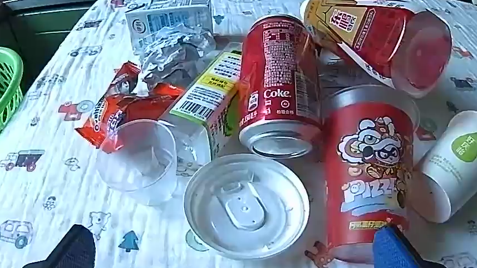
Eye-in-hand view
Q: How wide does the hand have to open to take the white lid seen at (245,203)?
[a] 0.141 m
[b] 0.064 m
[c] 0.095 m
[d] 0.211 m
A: [c]
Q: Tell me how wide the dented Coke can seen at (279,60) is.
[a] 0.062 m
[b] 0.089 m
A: [a]
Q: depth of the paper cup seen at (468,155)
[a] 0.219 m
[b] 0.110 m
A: [a]
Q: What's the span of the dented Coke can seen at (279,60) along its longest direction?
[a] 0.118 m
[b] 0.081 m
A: [a]
